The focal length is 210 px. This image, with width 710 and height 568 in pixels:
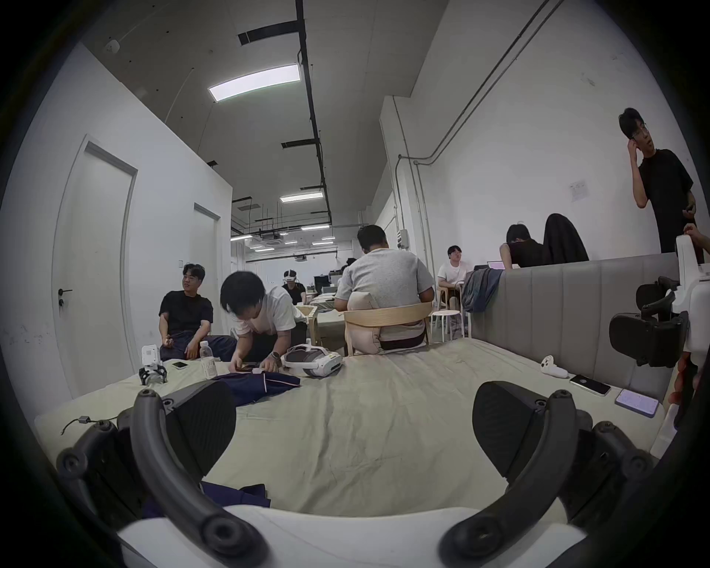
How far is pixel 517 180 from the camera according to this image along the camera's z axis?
173.3cm

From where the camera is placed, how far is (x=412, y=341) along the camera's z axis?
118.9 centimetres

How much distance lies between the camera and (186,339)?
4.242 ft

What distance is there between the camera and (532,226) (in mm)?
1683

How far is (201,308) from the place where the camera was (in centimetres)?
153.4

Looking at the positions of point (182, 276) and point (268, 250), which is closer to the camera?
point (182, 276)

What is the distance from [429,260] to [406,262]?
9.531 ft

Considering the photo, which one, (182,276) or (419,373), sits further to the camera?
(182,276)

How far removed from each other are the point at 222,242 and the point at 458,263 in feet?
13.472

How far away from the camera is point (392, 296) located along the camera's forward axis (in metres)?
1.133

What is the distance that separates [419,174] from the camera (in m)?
3.842

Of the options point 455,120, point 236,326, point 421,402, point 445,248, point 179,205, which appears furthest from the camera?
point 445,248

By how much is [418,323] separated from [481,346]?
0.379 meters

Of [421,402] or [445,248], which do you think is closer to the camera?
[421,402]

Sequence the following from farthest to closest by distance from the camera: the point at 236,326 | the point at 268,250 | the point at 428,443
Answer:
the point at 268,250 > the point at 236,326 > the point at 428,443

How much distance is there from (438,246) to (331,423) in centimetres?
386.0

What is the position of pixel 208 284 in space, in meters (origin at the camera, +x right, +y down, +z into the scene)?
(-2.453, -0.009, 2.958)

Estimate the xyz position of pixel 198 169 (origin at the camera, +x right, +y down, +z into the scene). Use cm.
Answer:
(-248.6, -182.6, 240.3)

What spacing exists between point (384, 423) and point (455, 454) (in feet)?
0.699

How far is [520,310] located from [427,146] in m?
4.395

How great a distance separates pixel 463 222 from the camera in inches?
121.99

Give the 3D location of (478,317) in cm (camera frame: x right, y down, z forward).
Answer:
(68.3, 18.2, 103.2)

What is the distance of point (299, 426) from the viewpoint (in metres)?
0.481
